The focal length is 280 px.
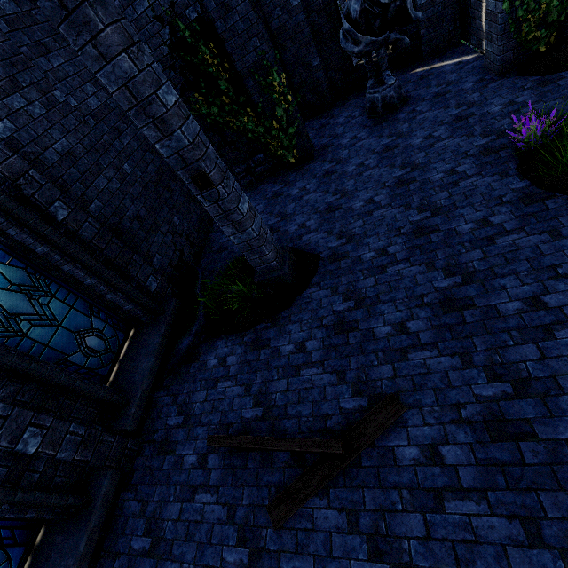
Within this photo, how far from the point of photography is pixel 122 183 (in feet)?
19.2

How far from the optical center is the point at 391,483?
2930mm

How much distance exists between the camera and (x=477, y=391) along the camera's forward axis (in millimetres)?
3064

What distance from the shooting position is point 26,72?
4.66 m

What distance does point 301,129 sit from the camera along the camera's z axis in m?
7.46

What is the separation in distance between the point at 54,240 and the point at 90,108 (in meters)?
3.19

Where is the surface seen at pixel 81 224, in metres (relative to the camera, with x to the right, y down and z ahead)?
(-3.41, -1.01, 4.77)

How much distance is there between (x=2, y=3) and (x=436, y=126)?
8199 mm

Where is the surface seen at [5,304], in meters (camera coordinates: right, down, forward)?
(-3.89, 0.29, 3.97)

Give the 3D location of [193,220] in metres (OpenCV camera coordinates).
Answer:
(-2.45, -1.73, 7.72)

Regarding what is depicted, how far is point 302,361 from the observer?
14.0 ft

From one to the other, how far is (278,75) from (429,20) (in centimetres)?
506

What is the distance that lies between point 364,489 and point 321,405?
3.29ft

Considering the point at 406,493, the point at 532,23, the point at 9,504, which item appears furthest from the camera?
the point at 532,23

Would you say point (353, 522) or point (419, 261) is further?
point (419, 261)

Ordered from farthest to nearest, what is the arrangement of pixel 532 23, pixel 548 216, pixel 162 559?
pixel 532 23
pixel 548 216
pixel 162 559

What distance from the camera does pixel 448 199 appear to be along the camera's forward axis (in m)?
4.89

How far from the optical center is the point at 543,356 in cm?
299

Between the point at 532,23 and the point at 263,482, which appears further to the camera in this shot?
the point at 532,23

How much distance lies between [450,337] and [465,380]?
54 cm

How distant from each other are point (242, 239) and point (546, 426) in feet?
13.7

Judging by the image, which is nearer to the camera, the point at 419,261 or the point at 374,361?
the point at 374,361

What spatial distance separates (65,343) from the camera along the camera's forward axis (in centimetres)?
451
